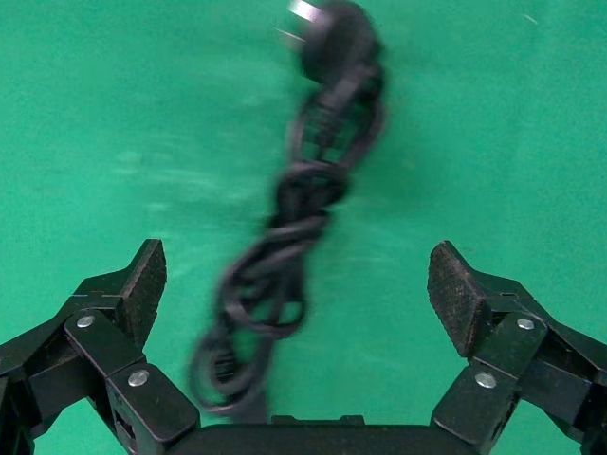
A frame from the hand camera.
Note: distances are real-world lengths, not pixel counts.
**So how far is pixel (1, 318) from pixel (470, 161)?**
About 264 mm

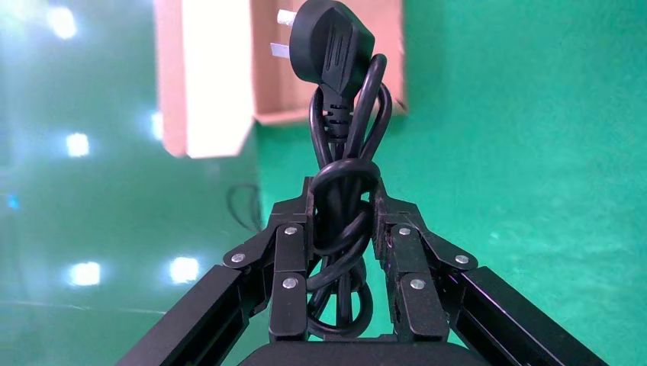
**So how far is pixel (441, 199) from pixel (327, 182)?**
About 274 mm

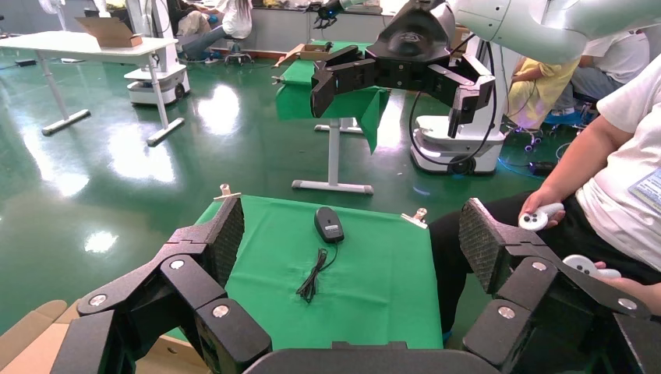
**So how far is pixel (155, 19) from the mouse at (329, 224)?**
About 3917 mm

